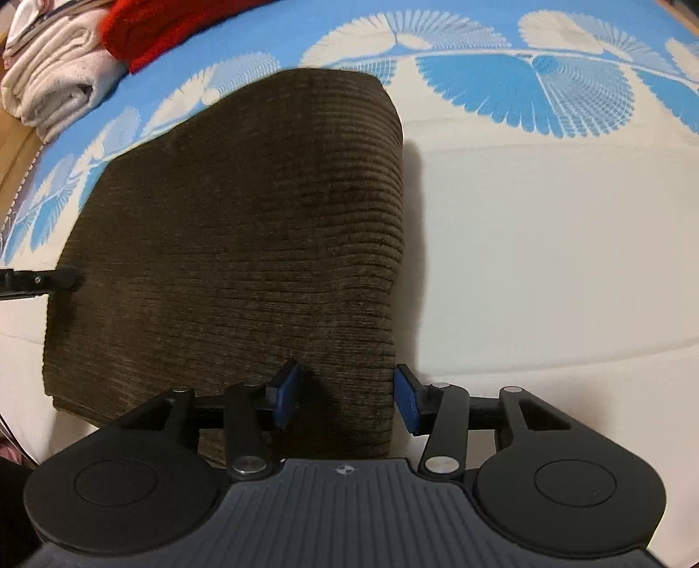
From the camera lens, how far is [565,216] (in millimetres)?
216

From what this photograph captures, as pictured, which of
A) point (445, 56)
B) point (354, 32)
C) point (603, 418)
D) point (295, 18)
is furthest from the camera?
point (295, 18)

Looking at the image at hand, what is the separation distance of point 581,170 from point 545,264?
0.112 m

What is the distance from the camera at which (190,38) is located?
0.606 m

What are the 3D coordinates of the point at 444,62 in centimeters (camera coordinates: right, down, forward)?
(11.4, -28.4, 32.2)

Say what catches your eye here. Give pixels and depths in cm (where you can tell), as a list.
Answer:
- brown corduroy pants [236,245]
- blue-and-white bedspread [546,227]: 21.8 cm

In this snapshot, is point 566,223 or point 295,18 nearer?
point 566,223

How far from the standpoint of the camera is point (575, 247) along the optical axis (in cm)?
20.6

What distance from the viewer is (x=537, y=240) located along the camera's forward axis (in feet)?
0.713

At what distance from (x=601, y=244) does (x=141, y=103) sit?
843mm

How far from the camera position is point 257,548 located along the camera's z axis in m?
0.036

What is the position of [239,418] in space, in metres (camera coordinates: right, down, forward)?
(-0.029, 0.033, 0.077)

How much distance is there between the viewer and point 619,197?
8.17 inches

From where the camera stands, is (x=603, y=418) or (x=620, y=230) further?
(x=620, y=230)

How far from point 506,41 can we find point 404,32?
0.151 m

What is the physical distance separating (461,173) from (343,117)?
0.123 m

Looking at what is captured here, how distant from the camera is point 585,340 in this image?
18.2 centimetres

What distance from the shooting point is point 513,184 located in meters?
0.239
